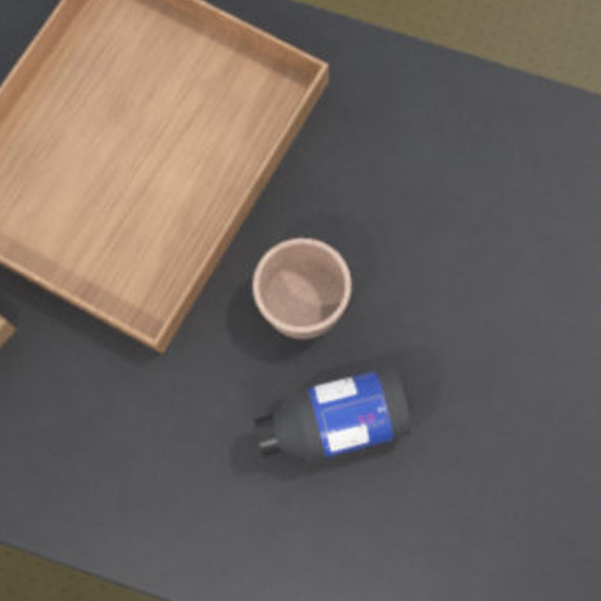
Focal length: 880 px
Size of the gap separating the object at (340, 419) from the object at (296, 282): 42 mm
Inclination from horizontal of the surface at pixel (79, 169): 0 degrees
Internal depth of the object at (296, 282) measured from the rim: 36 mm
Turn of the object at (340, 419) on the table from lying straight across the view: 14 degrees
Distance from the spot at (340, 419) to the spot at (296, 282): 134 mm
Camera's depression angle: 75 degrees
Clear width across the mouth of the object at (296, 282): 68 mm
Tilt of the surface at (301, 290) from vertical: 90 degrees
